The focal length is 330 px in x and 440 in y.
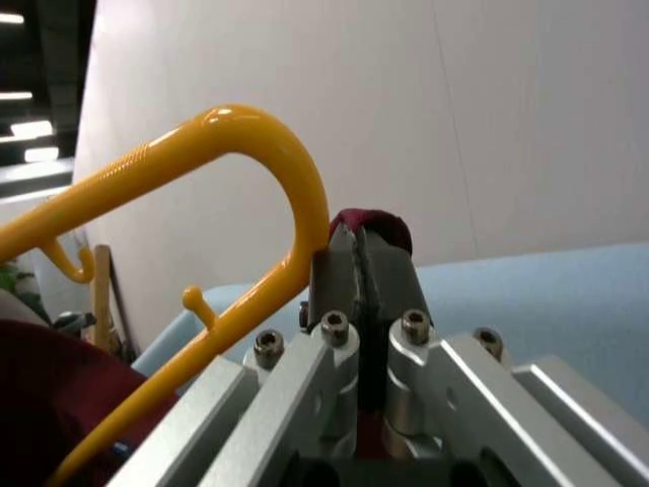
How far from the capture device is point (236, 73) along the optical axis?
957 mm

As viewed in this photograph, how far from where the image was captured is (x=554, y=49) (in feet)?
1.350

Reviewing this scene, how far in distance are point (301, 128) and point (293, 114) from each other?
3.6cm

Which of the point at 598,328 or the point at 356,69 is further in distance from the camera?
the point at 356,69

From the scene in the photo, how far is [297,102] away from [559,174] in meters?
0.547

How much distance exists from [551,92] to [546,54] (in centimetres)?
3.7

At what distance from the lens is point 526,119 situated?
451 mm

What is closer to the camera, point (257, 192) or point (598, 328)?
point (598, 328)

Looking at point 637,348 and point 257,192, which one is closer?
point 637,348

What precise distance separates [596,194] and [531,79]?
13.7cm

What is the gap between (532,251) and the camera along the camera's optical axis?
0.481 meters

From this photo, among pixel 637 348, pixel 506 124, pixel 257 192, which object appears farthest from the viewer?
pixel 257 192

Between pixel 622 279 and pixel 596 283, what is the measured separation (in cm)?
2.2

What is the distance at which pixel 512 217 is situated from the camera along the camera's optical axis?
1.613ft

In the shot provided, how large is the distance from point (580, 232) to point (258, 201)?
2.596ft

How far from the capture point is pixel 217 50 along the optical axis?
3.316 ft

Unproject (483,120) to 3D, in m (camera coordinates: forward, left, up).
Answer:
(0.492, -0.243, 0.141)

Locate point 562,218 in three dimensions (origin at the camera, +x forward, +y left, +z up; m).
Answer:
(0.444, -0.328, 0.028)

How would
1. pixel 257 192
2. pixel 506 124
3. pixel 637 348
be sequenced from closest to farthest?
pixel 637 348 < pixel 506 124 < pixel 257 192

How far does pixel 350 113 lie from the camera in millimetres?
673

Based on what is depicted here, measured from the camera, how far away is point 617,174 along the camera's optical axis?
15.45 inches

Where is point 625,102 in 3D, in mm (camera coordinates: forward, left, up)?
(375, -350, 123)

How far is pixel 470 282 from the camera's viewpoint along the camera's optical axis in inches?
19.81
